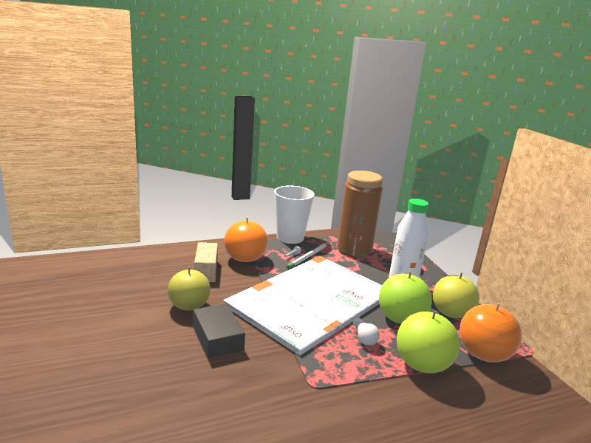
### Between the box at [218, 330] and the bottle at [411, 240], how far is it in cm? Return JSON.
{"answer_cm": 32.9}

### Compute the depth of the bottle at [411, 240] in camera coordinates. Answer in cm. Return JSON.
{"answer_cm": 76.1}

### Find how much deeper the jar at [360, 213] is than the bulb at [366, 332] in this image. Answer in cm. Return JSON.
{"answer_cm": 21.4}

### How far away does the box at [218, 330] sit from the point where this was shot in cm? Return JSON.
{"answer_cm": 62.6}

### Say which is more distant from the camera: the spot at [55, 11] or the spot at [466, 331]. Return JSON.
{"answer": "spot at [55, 11]"}

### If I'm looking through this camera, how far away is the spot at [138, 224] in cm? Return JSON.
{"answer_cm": 270.5}

